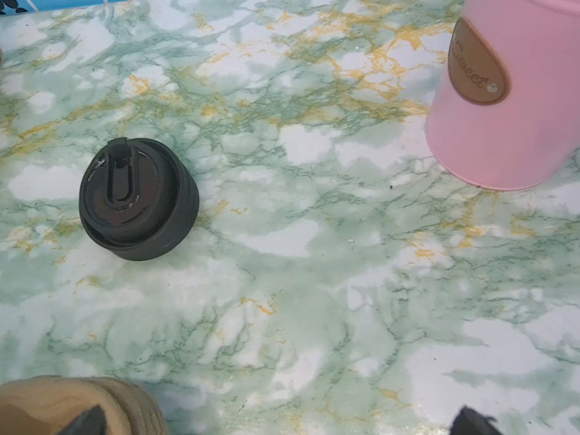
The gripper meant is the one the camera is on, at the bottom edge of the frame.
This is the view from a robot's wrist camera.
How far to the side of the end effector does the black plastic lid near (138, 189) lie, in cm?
Roughly 9.9 cm to the left for the black plastic lid near (138, 189).
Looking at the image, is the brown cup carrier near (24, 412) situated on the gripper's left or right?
Left, judging by the image.
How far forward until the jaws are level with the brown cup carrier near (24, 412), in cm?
6.3 cm or so.
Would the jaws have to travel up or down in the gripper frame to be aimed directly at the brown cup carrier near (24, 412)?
For pointing at the brown cup carrier near (24, 412), the required vertical shift in the tool frame is down.
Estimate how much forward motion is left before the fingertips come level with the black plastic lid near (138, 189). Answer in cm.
18.9 cm or so.
